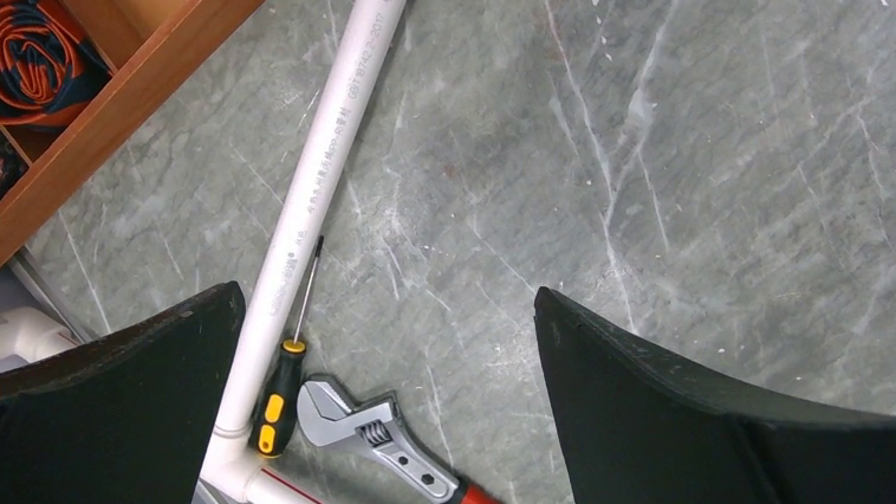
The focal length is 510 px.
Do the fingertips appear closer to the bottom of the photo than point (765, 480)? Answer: no
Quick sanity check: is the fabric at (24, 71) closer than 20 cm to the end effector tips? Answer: no
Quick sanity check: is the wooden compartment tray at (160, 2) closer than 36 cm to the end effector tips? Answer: yes
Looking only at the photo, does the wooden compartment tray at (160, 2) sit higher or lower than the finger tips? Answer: higher
